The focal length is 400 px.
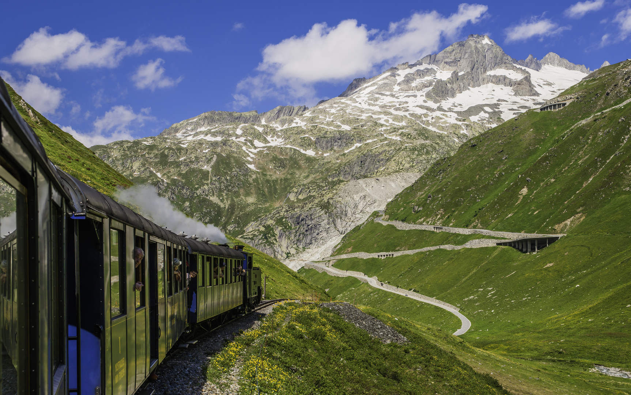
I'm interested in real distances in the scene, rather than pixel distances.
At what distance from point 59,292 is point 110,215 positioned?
352cm

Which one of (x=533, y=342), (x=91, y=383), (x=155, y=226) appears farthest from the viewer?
(x=533, y=342)

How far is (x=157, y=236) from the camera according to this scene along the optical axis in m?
13.3

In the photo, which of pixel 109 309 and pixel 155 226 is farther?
pixel 155 226

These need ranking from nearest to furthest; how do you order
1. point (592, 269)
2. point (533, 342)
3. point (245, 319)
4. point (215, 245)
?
point (215, 245) → point (245, 319) → point (533, 342) → point (592, 269)

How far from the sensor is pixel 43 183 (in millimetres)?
4738

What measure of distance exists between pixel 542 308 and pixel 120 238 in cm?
7675

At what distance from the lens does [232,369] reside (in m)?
18.3

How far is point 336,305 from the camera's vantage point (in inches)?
1553

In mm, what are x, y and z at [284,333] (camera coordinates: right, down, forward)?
(-2023, 8892, 26453)

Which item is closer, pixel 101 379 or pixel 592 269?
pixel 101 379

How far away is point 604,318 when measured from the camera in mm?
56375

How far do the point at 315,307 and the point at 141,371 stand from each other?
29.1 m

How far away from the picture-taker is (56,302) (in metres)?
5.50

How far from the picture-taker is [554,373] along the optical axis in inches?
1581

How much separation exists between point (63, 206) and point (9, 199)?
2.03 m

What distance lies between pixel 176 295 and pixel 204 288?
5.29m

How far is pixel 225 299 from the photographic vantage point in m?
26.6

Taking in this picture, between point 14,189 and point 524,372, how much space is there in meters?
44.0

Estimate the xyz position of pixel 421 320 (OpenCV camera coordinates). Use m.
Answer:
(20.85, 24.08, 79.31)

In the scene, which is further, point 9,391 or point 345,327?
point 345,327

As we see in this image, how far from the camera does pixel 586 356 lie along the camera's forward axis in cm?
4697

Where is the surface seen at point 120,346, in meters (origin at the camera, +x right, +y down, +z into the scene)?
(-4.55, 3.47, 9.40)
